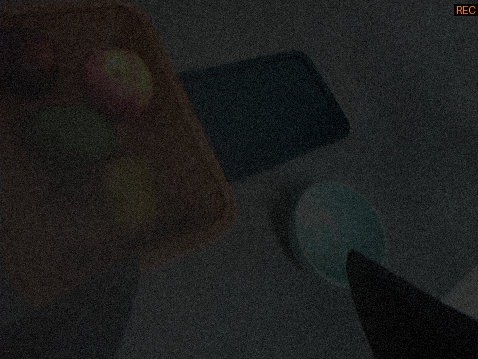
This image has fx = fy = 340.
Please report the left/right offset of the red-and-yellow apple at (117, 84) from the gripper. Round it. Best guess: 13 centimetres left.
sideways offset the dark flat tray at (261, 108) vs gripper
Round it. 2 centimetres right.
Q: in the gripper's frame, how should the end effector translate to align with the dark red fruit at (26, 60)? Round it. Move the gripper 21 centimetres left and 6 centimetres up.
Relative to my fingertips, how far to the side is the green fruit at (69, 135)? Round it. My estimate is 16 centimetres left.
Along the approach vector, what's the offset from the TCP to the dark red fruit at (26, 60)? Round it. About 24 centimetres.
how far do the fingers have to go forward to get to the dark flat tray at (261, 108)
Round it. 38 centimetres along the approach axis.
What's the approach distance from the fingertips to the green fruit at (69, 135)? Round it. 20 centimetres.
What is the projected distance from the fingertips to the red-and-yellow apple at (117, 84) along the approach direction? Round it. Approx. 24 centimetres.
